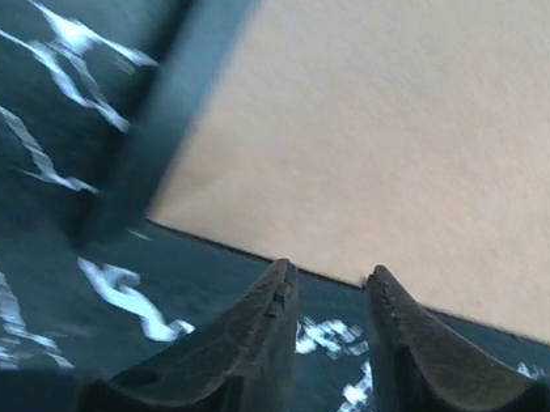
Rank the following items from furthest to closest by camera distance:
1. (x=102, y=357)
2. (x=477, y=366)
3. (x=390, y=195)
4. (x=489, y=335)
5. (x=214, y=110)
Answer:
(x=489, y=335)
(x=390, y=195)
(x=102, y=357)
(x=214, y=110)
(x=477, y=366)

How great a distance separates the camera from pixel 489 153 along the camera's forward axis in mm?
243

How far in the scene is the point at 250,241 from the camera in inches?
8.32

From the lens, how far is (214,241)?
0.672 ft

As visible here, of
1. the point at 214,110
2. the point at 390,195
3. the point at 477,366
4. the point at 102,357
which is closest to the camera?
the point at 477,366

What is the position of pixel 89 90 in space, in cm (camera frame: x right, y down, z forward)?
(-5.2, -3.3, 16.8)

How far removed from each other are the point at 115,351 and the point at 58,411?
0.181 m

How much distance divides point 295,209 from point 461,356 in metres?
0.135

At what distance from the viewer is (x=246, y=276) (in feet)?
0.712

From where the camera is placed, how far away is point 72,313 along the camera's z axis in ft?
0.635

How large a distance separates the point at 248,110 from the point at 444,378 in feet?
0.436

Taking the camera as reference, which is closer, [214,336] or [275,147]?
[214,336]

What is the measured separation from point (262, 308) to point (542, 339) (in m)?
0.281

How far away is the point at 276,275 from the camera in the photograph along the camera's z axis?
0.435ft

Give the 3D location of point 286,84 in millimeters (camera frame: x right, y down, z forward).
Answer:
(4, -41, 191)

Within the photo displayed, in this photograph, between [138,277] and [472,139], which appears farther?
[472,139]

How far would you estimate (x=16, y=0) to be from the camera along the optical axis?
0.499 feet

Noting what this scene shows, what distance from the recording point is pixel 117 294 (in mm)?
198

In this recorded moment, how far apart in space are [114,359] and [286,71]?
118mm

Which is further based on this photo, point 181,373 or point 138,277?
point 138,277

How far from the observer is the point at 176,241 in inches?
7.81

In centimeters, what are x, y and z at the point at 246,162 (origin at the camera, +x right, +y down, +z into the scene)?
(-0.9, -1.5, 19.7)

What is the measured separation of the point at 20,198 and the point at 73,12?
0.181 ft
